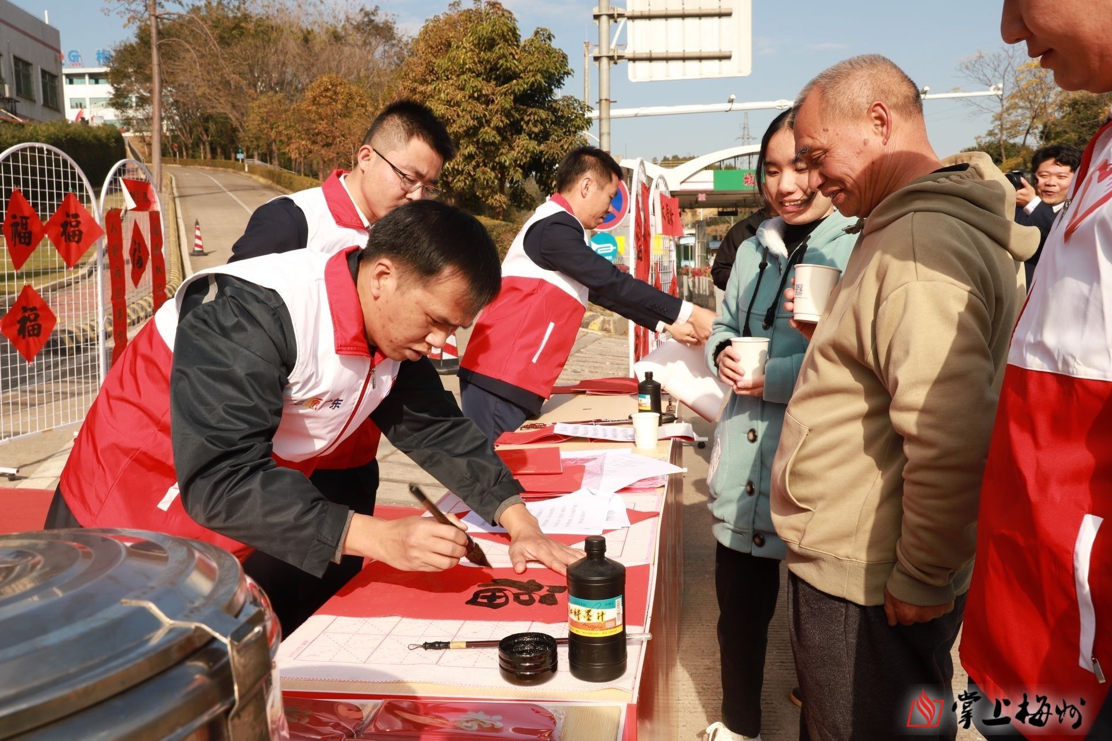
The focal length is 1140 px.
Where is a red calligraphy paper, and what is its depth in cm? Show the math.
Location: (472, 594)
Endpoints: (325, 603), (647, 594)
Apparent span = √((647 - 325)² + (603 - 594)²) = 322 px
Physical span ≈ 48.1 cm
Depth = focal length × physical span / apparent span = 1140 × 48.1 / 322 = 170.3 cm
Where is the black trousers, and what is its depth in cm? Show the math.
Location: (302, 583)
Endpoints: (281, 632), (373, 461)
Apparent span = √((373 - 281)² + (632 - 461)²) = 194 px
Physical span ≈ 36.4 cm
Depth = focal length × physical span / apparent span = 1140 × 36.4 / 194 = 213.9 cm
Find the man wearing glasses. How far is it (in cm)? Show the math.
Location: (336, 229)
Endpoints: (292, 629), (389, 105)
Apparent span = √((389 - 292)² + (629 - 105)²) = 533 px
Physical span ≈ 116.3 cm
Depth = focal length × physical span / apparent span = 1140 × 116.3 / 533 = 248.7 cm
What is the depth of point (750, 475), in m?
2.044
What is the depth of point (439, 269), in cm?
163.4
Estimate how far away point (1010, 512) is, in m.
1.224
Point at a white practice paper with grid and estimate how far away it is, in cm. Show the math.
Location: (421, 666)
Endpoints: (278, 649), (639, 662)
Apparent span = √((639 - 278)² + (662 - 649)²) = 361 px
Physical span ≈ 47.6 cm
Depth = focal length × physical span / apparent span = 1140 × 47.6 / 361 = 150.3 cm
